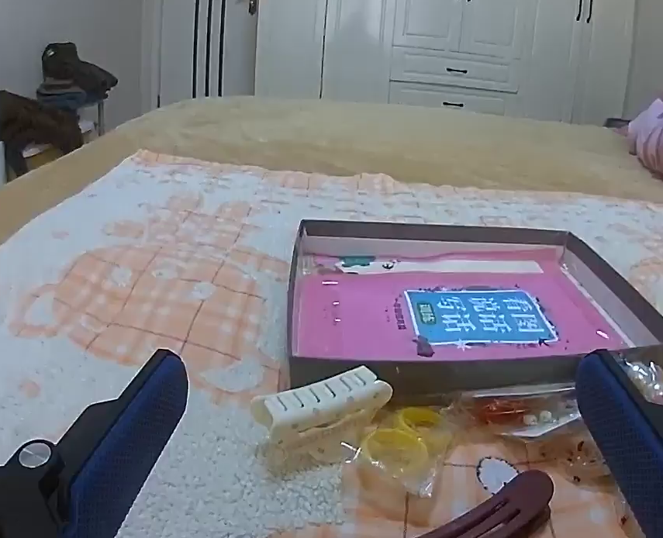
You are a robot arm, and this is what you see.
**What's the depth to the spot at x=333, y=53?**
Around 256.6 cm.

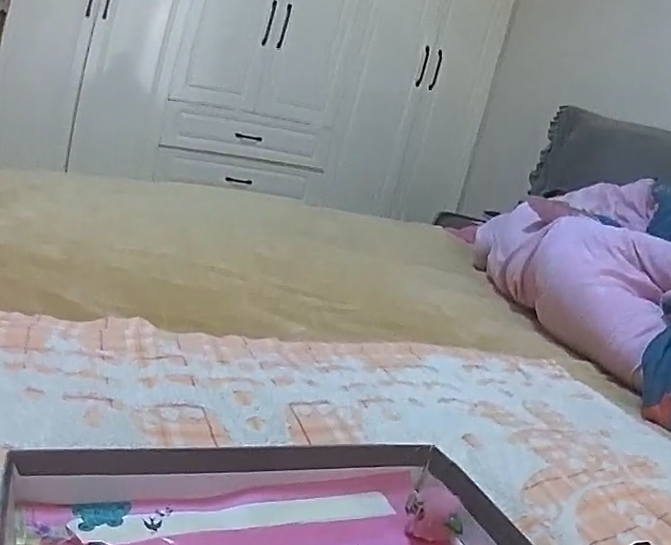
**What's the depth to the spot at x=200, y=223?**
Around 122.6 cm.

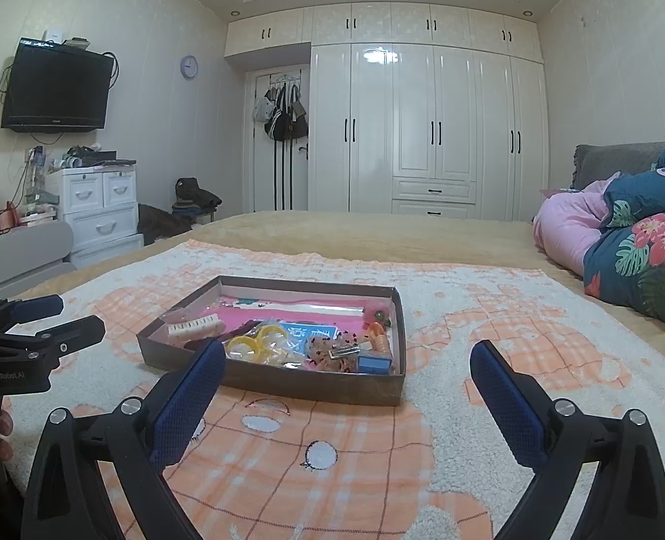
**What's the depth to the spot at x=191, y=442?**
Around 20.1 cm.

